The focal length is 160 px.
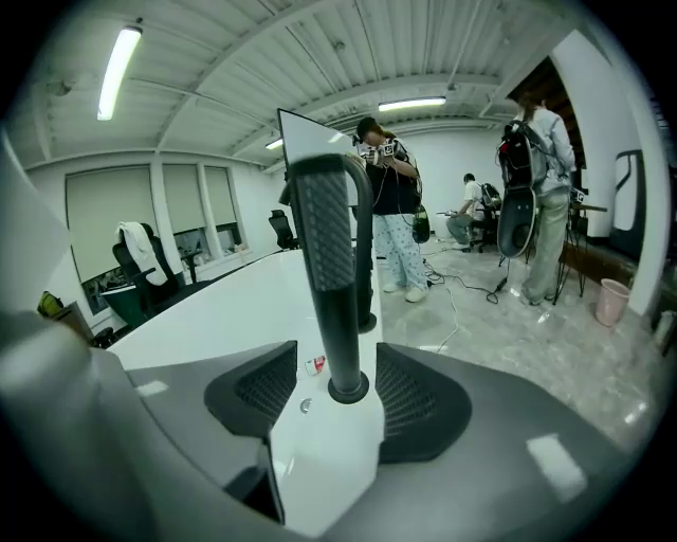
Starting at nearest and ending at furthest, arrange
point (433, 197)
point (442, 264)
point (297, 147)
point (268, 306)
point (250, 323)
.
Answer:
point (250, 323), point (268, 306), point (297, 147), point (442, 264), point (433, 197)

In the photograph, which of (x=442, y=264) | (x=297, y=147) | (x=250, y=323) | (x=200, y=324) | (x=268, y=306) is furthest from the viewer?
(x=442, y=264)

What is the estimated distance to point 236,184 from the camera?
3.281m

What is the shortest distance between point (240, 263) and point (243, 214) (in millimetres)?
1210

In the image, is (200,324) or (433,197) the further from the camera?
(433,197)

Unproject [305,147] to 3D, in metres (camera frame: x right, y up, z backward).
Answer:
(-0.269, 0.971, -1.141)

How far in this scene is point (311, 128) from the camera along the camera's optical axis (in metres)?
1.174

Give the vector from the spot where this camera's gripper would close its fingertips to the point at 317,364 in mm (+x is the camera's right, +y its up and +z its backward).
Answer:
(-74, -361, -486)

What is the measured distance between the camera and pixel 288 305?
108.0 cm

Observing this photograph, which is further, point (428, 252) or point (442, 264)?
point (428, 252)

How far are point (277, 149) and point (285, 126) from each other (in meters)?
3.407

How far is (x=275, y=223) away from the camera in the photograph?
9.964ft

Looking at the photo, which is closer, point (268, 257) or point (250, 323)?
point (250, 323)

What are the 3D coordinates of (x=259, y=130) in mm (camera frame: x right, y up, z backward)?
(-1575, 2707, -2472)

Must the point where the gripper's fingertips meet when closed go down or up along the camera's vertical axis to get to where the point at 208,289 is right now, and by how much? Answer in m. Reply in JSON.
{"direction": "down", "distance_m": 0.063}

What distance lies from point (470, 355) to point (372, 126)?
5.556ft

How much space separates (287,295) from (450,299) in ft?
4.154

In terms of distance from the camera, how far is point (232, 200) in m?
3.348

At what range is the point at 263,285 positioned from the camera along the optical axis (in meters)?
0.925

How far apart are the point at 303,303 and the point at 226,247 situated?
11.030 feet

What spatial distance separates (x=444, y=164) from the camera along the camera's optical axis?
2896 millimetres

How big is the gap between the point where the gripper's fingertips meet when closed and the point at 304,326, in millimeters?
1041

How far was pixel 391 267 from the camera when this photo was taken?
139.6 cm

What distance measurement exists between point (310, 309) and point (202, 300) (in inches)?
28.10

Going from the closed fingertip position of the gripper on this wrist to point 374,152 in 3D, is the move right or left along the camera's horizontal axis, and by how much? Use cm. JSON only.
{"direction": "right", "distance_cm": 24.4}

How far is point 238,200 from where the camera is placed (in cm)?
336.9

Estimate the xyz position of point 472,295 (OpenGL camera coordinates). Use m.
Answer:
(1.107, -0.259, -1.070)
